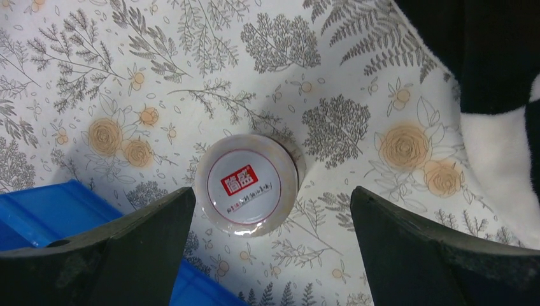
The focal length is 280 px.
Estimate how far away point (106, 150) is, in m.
0.283
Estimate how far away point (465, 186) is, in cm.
22.7
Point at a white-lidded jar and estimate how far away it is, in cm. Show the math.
Position in the image: (246, 175)
Edges: (196, 176), (297, 193)
Apparent size = sqrt((297 - 196)^2 + (193 - 176)^2) = 102 px
Physical size ≈ 6.1 cm
Distance from the camera = focal length * physical size / apparent size = 280 * 6.1 / 102 = 16.7 cm
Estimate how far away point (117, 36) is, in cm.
27.0
